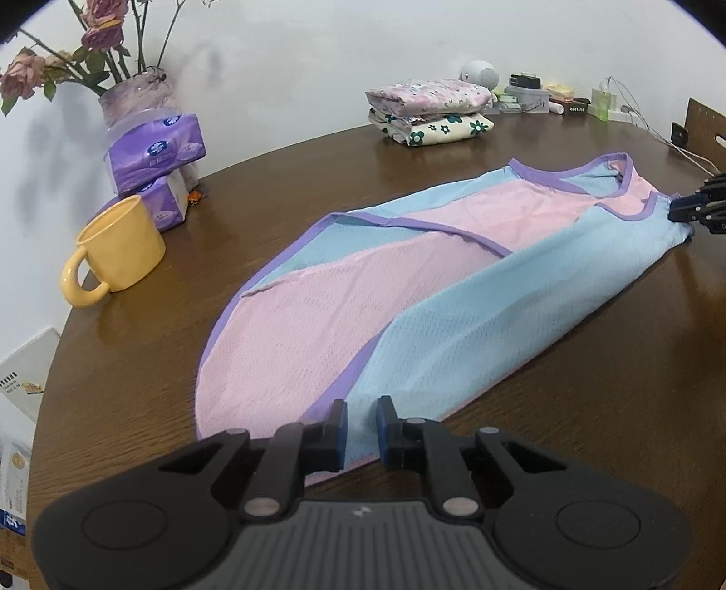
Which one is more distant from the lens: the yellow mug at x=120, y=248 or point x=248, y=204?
Point x=248, y=204
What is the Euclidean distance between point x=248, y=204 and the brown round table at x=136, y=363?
10.1 inches
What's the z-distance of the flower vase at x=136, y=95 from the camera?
13.2 inches
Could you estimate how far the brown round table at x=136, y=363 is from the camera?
9.0 inches
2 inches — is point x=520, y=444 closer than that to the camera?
Nope
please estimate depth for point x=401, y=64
21.8 inches
